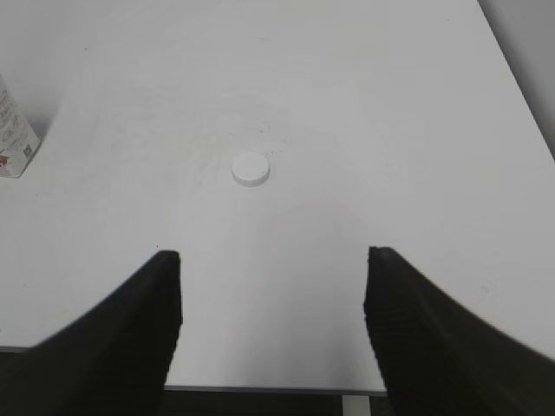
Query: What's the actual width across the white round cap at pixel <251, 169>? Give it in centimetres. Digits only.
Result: 4
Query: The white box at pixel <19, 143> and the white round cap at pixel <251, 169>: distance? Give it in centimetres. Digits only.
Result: 23
